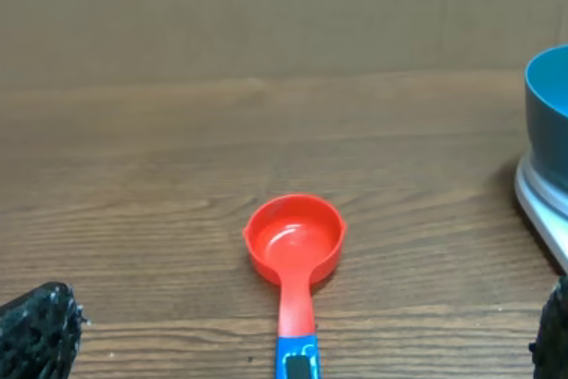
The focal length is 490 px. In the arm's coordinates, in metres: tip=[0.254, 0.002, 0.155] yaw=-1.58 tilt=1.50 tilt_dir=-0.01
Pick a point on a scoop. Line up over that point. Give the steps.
Scoop: at (295, 226)
Spot straight below the gripper: below the picture
Gap right in the picture: about -0.017 m
Gap up in the picture: about 0.200 m
Picture right, in the arm's axes = (cos(yaw), sin(yaw)) = (cos(-1.58), sin(-1.58)) = (-0.009, -1.000)
Picture up, in the arm's axes = (-sin(yaw), cos(yaw)) = (1.000, -0.009)
Move = gap right * picture right + gap up * picture up = -0.017 * (-0.009, -1.000) + 0.200 * (1.000, -0.009) = (0.200, 0.015) m
New position = tip + move = (0.254, 0.002) + (0.200, 0.015) = (0.454, 0.017) m
Length of the move = sqrt(0.200^2 + 0.015^2) = 0.201 m
Lined up to begin with (within 0.02 m)? 0.201 >= 0.02, so no
